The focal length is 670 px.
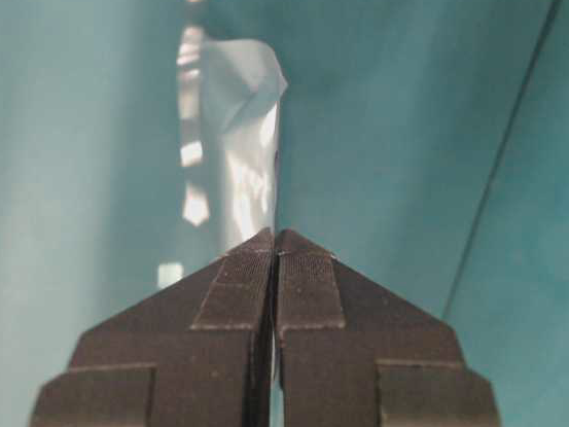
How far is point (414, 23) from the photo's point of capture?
0.306 metres

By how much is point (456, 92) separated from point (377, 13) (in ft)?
0.190

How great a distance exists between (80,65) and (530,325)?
0.284 meters

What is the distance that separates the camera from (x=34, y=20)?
277 millimetres

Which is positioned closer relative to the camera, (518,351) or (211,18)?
(211,18)

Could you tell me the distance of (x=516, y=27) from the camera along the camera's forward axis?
1.034 feet

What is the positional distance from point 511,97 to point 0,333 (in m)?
0.281

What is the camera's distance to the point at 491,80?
0.325 m

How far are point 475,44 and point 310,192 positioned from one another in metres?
0.105

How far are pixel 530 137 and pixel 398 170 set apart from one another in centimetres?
7.1

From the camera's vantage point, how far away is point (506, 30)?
31.5 cm

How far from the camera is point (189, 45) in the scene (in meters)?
0.285

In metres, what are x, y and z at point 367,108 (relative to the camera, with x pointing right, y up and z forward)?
(0.040, 0.050, 0.318)

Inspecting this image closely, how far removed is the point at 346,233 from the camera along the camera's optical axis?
34.6 cm

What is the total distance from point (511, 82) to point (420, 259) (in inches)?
4.02

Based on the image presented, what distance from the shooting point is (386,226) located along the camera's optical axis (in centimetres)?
34.9

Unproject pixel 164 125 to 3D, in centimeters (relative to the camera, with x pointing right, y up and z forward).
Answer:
(-5.3, 3.9, 29.7)

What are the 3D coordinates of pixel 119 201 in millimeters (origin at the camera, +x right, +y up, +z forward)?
(-76, 6, 310)

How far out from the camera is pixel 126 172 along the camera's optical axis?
0.304 meters

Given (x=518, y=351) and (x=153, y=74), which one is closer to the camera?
(x=153, y=74)
